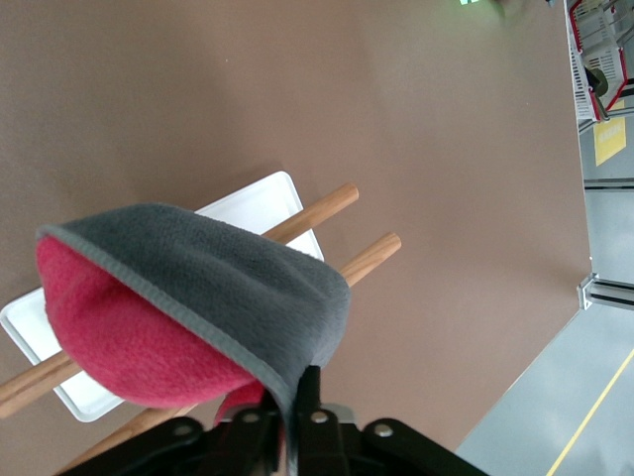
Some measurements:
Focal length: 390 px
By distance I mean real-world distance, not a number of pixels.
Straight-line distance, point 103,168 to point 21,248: 7.7cm.
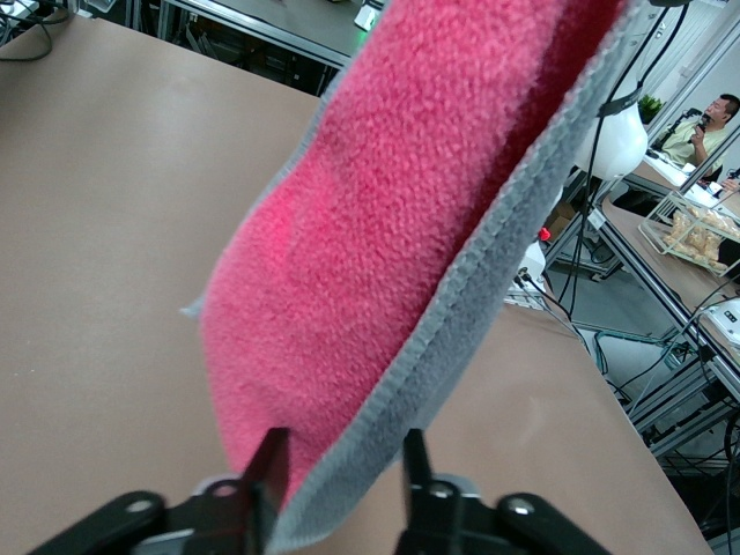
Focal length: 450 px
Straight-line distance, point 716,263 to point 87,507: 216.9cm.
